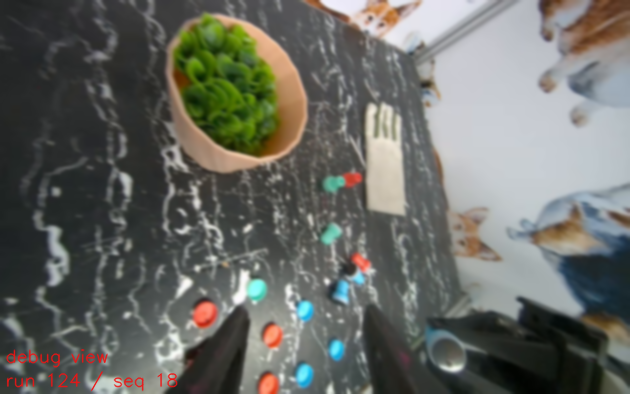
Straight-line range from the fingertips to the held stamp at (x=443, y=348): 148 mm.
